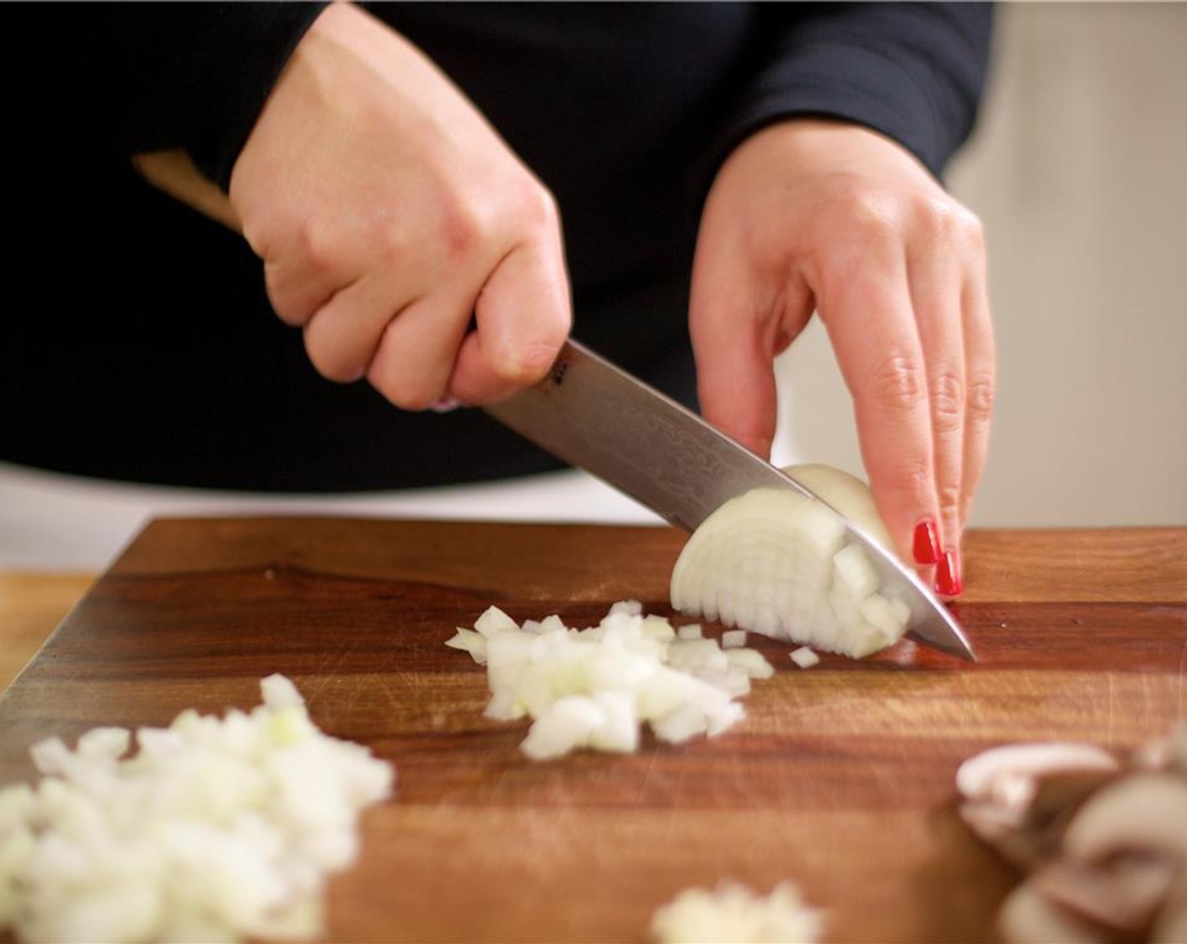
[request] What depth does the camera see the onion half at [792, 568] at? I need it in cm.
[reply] roughly 61.2 cm
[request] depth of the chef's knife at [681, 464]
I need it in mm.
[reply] roughly 644 mm
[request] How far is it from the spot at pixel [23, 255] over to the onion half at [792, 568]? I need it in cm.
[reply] roughly 32.7 cm
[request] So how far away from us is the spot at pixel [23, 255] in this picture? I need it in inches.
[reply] roughly 29.9 in
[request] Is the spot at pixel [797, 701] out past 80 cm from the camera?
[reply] no
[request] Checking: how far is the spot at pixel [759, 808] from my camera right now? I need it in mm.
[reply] roughly 539 mm
